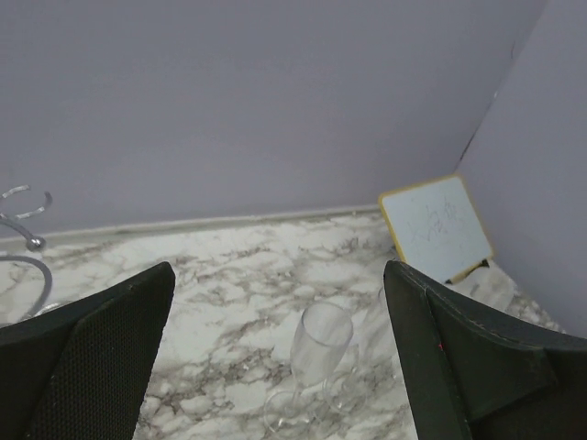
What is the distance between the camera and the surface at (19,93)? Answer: It's 19.3 inches away.
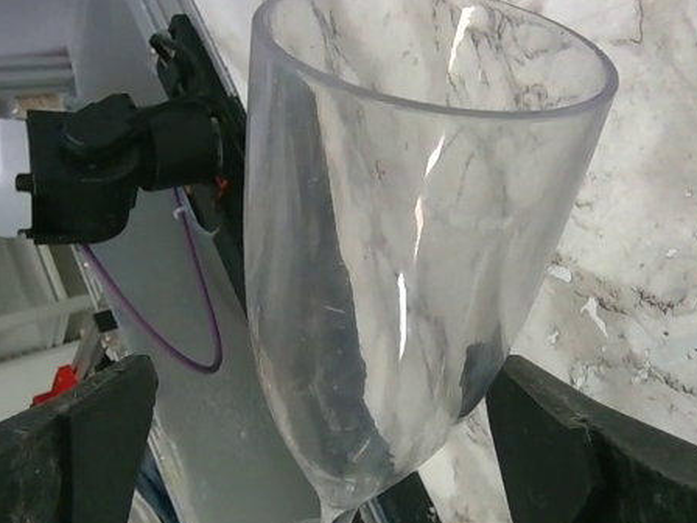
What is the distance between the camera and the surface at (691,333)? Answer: It's 9.2 inches away.
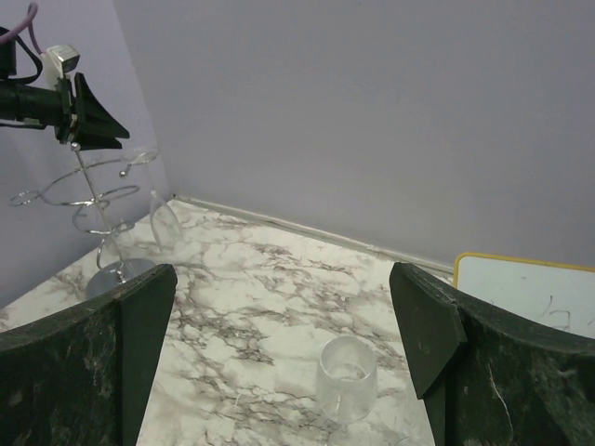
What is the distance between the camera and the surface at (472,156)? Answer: It's 24.6 inches away.
